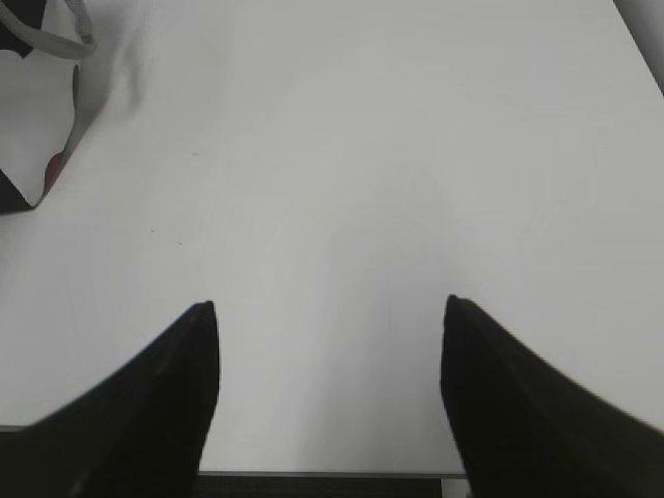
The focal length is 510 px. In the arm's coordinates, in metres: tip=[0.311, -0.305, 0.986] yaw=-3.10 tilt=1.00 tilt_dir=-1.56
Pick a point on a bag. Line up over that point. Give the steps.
Bag: pixel (39, 61)
Where the gripper would land: (309, 473)
Offset right in the image ~ -0.215 m
Offset up in the image ~ 0.293 m
Image right, in the arm's axes = (cos(yaw), sin(yaw)) = (cos(-3.10), sin(-3.10)) = (-0.999, -0.042)
Image up, in the arm's axes = (-sin(yaw), cos(yaw)) = (0.042, -0.999)
Move = offset right * image right + offset up * image up = -0.215 * (-0.999, -0.042) + 0.293 * (0.042, -0.999) = (0.227, -0.284) m
New position = tip + move = (0.311, -0.305) + (0.227, -0.284) = (0.538, -0.589) m
Length of the move = sqrt(0.227**2 + (-0.284)**2) = 0.364 m
Lined up to begin with (within 0.02 m)? 0.364 >= 0.02, so no
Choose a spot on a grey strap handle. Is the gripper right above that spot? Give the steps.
Grey strap handle: pixel (52, 44)
Where the gripper would land: (309, 473)
Offset right in the image ~ -0.197 m
Offset up in the image ~ 0.290 m
Image right, in the arm's axes = (cos(yaw), sin(yaw)) = (cos(-3.10), sin(-3.10)) = (-0.999, -0.042)
Image up, in the arm's axes = (-sin(yaw), cos(yaw)) = (0.042, -0.999)
Move = offset right * image right + offset up * image up = -0.197 * (-0.999, -0.042) + 0.290 * (0.042, -0.999) = (0.209, -0.281) m
New position = tip + move = (0.311, -0.305) + (0.209, -0.281) = (0.520, -0.586) m
Length of the move = sqrt(0.209**2 + (-0.281)**2) = 0.350 m
Lined up (within 0.02 m)? 0.350 >= 0.02, so no
